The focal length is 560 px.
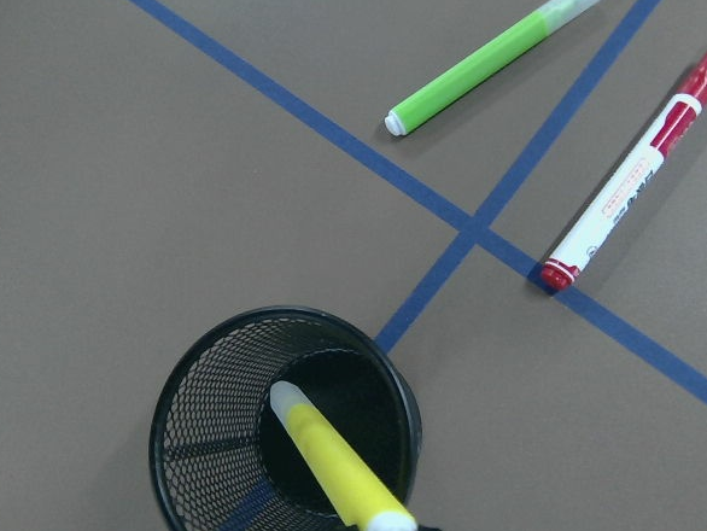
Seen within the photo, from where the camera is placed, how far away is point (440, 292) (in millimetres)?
281

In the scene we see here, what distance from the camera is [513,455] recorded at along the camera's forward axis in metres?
0.258

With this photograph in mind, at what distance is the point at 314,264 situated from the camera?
0.296 metres

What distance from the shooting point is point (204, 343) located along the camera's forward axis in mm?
193

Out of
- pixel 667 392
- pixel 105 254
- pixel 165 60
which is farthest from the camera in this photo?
pixel 165 60

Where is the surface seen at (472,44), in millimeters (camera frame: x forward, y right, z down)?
(311, 66, -123)

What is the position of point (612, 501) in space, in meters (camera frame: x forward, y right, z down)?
(0.247, 0.113, 0.103)

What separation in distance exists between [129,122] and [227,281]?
4.83 inches

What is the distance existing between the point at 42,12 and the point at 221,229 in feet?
0.696

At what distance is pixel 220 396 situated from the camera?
24.0cm

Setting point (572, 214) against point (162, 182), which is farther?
point (162, 182)

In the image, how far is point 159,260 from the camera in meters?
0.313

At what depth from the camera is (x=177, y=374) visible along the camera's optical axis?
19.3 centimetres

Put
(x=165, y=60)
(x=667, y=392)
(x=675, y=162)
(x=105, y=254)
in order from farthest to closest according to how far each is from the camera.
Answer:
(x=165, y=60) → (x=105, y=254) → (x=675, y=162) → (x=667, y=392)

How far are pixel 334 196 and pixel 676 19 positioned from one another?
20.3cm

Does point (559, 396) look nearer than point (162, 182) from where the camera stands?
Yes

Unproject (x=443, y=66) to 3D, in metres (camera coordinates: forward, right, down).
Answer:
(0.311, 0.050, -0.111)

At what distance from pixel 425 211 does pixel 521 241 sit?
51mm

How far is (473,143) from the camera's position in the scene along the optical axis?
29.7 centimetres

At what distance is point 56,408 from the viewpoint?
0.993 feet

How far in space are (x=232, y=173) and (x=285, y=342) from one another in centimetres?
11.7

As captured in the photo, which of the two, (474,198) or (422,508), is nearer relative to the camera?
(422,508)

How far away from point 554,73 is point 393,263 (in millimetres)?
134
